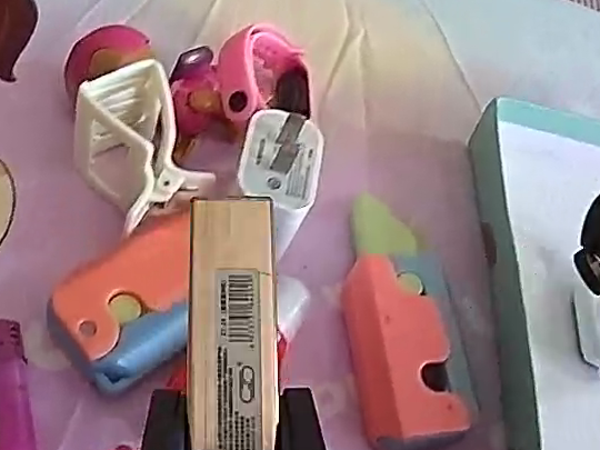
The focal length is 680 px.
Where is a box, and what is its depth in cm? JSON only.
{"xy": [505, 272], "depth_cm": 24.4}
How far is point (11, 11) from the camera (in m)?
0.30
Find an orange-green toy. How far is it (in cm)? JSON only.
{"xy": [402, 339], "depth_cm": 22.4}
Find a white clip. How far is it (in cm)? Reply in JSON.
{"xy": [126, 128], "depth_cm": 21.6}
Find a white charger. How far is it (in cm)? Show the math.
Location: (282, 161)
Edge pixels: (237, 165), (316, 188)
Size in pixels = √((316 − 237)² + (188 − 165)²) = 82 px
Actual size ≈ 2.8 cm
Distance from the camera = focal length × actual size / size in pixels = 680 × 2.8 / 82 = 23.2 cm
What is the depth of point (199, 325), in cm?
11.5
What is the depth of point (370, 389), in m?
0.22
